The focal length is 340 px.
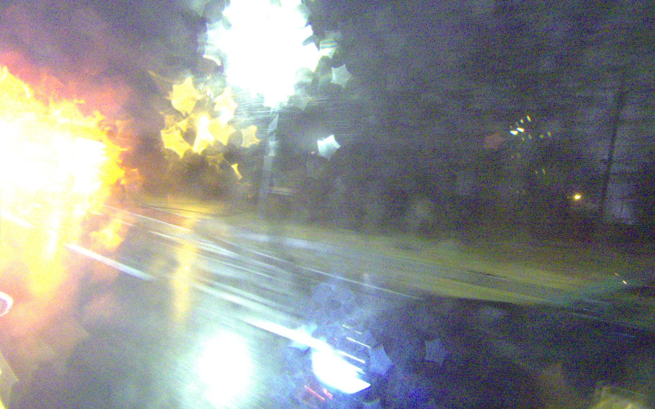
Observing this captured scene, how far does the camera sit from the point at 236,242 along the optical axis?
10.8 m

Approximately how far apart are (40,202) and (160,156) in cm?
3362

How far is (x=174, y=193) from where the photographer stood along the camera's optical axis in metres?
38.5

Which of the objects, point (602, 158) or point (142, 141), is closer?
point (602, 158)

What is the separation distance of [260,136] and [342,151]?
45.7 feet

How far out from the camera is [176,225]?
565 inches

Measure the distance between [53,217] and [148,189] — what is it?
2489 centimetres

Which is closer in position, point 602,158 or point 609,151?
point 609,151

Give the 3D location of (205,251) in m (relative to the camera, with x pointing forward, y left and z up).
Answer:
(9.10, 3.34, -0.97)

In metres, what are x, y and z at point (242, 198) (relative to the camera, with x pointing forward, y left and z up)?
(43.67, 11.30, 1.88)

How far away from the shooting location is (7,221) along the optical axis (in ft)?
48.1

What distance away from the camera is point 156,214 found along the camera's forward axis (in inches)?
679

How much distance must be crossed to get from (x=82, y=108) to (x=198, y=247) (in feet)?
52.0

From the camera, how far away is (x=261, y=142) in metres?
10.7

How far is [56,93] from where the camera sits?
18.8 m

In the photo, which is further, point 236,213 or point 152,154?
point 152,154

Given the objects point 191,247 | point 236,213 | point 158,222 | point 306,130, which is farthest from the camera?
point 236,213

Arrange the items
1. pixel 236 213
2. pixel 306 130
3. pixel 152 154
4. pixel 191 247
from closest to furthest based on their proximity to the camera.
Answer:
pixel 191 247 < pixel 306 130 < pixel 236 213 < pixel 152 154

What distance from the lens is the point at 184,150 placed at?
4979cm

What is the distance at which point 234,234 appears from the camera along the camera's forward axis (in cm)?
1335

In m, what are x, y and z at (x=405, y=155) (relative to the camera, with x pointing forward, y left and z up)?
(17.66, -4.01, 2.94)

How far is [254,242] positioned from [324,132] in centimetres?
411

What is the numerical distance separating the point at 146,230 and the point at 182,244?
2618mm
